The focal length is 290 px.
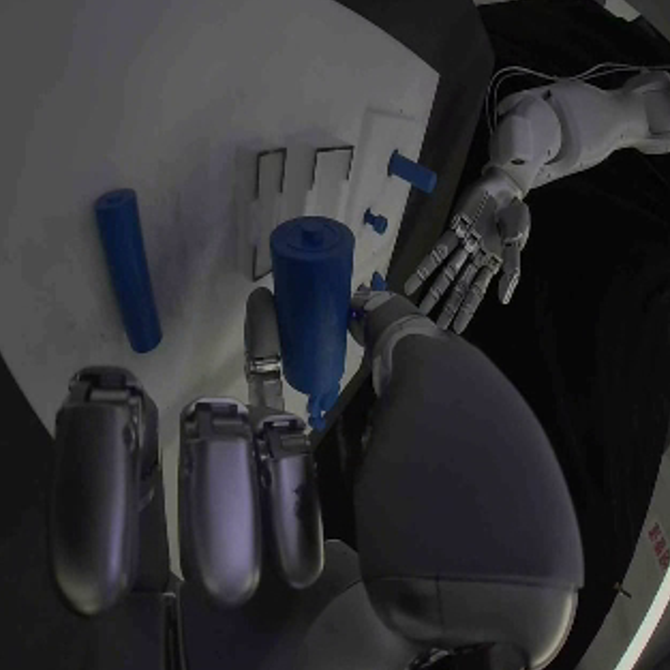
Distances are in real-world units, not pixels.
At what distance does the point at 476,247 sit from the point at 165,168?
1.182 ft

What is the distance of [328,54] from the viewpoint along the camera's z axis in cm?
12.6

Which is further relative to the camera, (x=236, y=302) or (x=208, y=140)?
(x=236, y=302)

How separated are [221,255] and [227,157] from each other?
3.6cm

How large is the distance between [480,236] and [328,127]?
10.88 inches

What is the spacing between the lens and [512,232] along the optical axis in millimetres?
315

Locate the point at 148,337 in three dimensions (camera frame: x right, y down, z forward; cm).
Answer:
(-6.8, -0.1, 9.3)

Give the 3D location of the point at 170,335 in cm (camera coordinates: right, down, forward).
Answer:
(-7.3, -0.1, 11.6)

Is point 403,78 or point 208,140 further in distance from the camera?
point 403,78

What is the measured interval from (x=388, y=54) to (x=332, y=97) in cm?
6.8

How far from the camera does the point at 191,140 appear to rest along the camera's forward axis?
89 mm

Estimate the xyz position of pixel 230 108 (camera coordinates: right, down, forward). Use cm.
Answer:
(-3.9, -7.2, 9.7)

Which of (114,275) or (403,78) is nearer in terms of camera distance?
(114,275)

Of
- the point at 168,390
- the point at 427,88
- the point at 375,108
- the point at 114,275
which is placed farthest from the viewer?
the point at 427,88

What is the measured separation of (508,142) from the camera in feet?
1.079

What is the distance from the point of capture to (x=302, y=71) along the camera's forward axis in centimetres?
11.8

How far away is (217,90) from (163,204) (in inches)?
1.54

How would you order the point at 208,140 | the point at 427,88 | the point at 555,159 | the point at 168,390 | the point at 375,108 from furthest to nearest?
the point at 555,159, the point at 427,88, the point at 375,108, the point at 168,390, the point at 208,140

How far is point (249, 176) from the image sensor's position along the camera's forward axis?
119mm

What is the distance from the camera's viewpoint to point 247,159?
0.376 ft

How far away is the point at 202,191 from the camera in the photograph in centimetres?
10.2

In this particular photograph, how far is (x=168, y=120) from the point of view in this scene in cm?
7.9

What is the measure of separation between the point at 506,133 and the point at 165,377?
0.446 m
